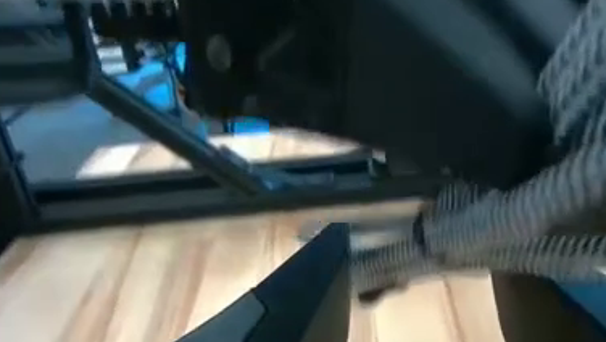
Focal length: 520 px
farther from camera: the point at x=95, y=242 or the point at x=584, y=289?
The point at x=95, y=242
Range to the point at x=442, y=334? No need to be exact. Spell it out.
Thirty-four centimetres
Guess how far the point at x=192, y=191 is from the lens. No need to be exact. Spell it out.
Fifty-two centimetres
What's the range from the camera to the point at x=157, y=120? No need to be exact. Spell it out.
Forty-six centimetres
